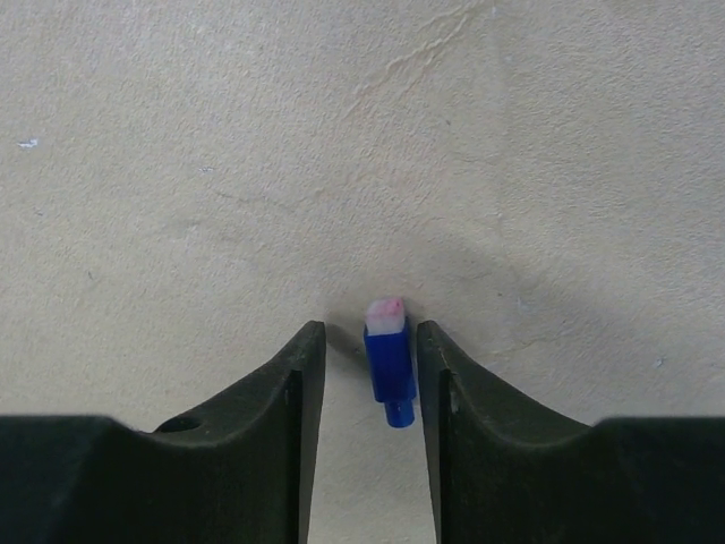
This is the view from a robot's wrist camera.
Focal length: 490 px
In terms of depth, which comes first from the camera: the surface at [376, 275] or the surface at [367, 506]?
the surface at [376, 275]

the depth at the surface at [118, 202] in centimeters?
15.0 cm

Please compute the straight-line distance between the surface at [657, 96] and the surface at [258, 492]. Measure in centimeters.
13.0 cm

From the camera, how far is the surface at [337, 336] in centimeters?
15.5 cm

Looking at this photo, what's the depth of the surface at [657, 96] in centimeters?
12.3 cm

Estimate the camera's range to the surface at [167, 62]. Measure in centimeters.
13.6 cm

